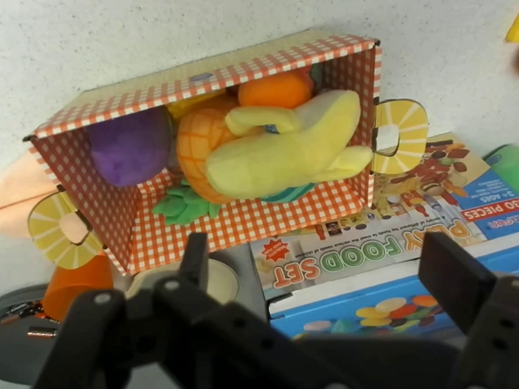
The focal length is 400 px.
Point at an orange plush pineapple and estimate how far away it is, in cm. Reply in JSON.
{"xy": [198, 143], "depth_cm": 32.8}
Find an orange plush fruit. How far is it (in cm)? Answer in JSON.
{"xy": [274, 91], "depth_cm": 30.5}
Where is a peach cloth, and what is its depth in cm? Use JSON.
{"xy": [13, 198], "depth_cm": 43.0}
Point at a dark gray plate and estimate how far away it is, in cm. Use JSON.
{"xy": [15, 359], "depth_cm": 61.5}
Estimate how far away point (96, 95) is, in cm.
34.0
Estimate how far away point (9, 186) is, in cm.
42.3
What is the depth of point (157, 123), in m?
0.34
